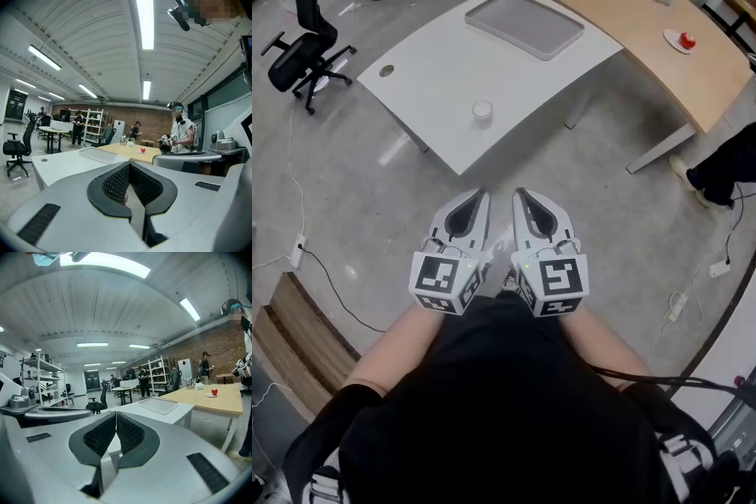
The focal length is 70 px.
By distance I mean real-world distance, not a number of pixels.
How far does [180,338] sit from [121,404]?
3.963 m

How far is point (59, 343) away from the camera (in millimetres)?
2094

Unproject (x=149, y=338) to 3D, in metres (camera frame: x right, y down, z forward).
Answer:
(1.109, -1.847, 3.222)

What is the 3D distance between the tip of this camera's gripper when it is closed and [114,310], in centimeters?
227.0

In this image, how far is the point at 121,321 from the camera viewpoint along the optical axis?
1.970m

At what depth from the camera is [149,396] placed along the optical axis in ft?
12.342

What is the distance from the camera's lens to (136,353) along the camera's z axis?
4963 mm

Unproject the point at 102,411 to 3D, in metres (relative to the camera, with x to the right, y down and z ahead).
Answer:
(-0.264, 0.381, 0.780)

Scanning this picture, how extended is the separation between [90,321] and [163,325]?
258.8cm

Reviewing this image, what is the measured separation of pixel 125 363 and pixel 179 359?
407.7cm

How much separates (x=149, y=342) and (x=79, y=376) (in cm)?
606.2

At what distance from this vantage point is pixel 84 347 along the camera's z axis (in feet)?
10.187

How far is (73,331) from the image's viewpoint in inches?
72.14

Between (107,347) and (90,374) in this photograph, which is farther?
(90,374)

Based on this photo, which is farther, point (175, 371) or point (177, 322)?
point (175, 371)

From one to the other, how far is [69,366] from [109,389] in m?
3.900

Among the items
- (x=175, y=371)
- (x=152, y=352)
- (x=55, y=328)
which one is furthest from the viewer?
(x=152, y=352)

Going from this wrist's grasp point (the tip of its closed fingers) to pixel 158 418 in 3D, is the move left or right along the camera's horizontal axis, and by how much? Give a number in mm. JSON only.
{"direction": "right", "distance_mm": 272}

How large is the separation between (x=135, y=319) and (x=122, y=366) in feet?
15.315

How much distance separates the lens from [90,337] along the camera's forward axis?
2186 mm

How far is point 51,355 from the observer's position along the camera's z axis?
2437 millimetres

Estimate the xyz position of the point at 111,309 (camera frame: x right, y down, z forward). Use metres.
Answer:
(-0.317, -1.721, 1.430)

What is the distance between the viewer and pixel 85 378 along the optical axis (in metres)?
5.879

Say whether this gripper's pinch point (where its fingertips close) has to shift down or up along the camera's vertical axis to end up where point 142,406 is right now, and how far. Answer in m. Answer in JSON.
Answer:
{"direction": "down", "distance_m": 0.253}

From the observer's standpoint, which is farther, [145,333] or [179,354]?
[179,354]

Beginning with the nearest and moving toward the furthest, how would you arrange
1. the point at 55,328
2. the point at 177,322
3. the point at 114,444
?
1. the point at 114,444
2. the point at 55,328
3. the point at 177,322

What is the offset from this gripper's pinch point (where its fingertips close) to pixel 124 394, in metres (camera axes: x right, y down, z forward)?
(-0.039, 0.590, 2.665)
